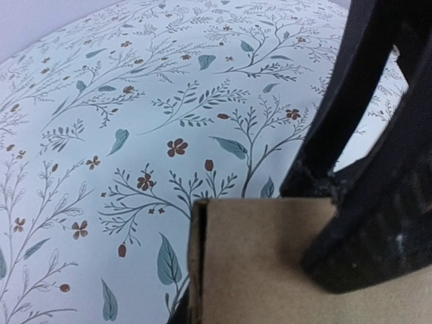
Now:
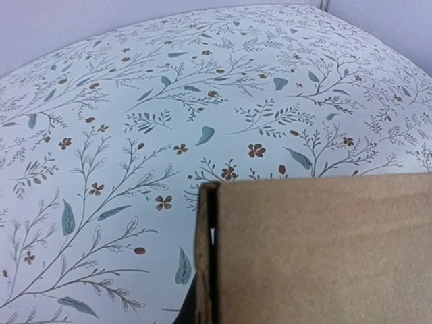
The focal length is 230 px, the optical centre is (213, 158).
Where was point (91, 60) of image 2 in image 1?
[14, 79]
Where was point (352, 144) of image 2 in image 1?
[297, 116]
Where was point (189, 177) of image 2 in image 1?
[103, 194]
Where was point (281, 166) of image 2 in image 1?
[207, 161]
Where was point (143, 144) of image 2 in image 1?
[57, 164]
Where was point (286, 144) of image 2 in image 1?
[213, 131]
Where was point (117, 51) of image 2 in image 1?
[38, 63]
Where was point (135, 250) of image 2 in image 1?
[60, 287]
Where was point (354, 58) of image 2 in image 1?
[296, 19]
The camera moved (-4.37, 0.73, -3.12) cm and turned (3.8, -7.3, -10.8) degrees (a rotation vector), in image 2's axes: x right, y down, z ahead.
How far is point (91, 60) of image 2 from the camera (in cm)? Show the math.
In image 1: (14, 79)
Lens distortion: too large to triangulate
Depth by eye ≈ 32.7 cm
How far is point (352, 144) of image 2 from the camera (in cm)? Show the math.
In image 1: (297, 116)
Lens distortion: too large to triangulate
Depth by eye ≈ 21.3 cm
